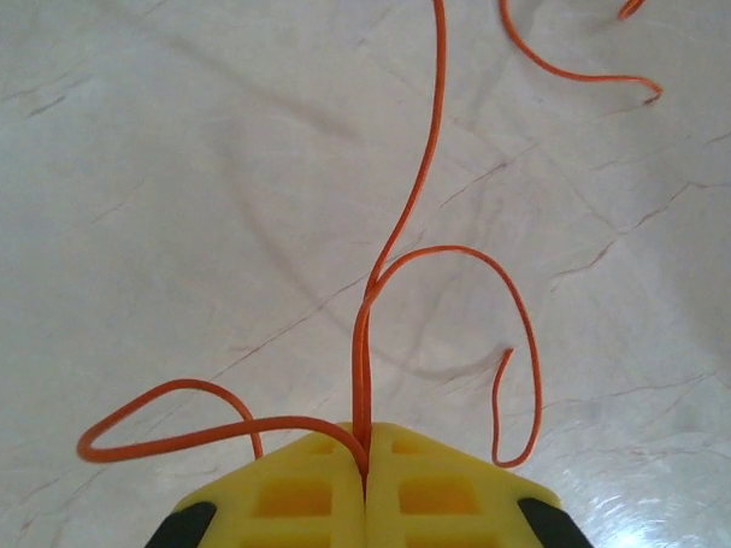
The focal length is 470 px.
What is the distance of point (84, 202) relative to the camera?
0.380ft

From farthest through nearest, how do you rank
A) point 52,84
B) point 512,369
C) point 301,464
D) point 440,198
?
point 512,369, point 440,198, point 52,84, point 301,464

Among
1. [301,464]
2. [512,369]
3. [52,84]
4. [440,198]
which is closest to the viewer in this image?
[301,464]

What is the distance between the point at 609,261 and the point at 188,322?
14.6cm

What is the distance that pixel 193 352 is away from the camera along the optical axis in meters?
0.132

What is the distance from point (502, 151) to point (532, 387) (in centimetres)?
8.6

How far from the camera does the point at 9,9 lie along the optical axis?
0.339 ft

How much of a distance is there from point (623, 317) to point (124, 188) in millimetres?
175

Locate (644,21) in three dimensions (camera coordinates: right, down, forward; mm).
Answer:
(94, -85, 157)

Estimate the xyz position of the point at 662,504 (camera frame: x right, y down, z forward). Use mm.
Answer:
(133, 103, 211)

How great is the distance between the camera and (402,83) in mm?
135

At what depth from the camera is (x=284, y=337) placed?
13.9 cm

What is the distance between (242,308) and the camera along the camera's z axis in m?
0.134

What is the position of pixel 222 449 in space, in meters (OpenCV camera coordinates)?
(-0.043, 0.052, 0.140)

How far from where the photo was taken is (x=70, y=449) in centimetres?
12.6

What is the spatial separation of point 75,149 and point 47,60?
20 mm

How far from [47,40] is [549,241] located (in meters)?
0.154

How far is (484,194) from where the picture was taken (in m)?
0.151

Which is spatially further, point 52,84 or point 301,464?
point 52,84

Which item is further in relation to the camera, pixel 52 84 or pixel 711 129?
pixel 711 129

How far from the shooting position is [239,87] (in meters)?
0.122

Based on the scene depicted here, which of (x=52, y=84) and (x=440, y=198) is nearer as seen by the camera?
(x=52, y=84)

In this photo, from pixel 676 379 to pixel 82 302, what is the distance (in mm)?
220
